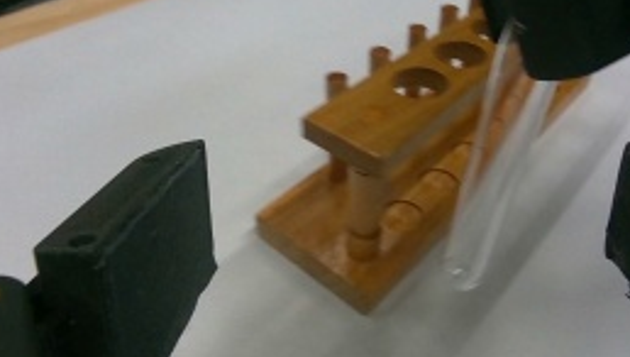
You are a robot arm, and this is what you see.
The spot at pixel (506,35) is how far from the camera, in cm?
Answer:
10.5 cm
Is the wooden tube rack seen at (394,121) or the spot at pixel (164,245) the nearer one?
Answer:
The spot at pixel (164,245)
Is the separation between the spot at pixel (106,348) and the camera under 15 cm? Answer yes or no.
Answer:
Yes
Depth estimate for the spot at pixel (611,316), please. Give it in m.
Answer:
0.218 m
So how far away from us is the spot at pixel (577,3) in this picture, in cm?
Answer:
8.6 cm
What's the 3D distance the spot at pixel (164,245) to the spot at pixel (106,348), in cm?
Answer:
1.7 cm
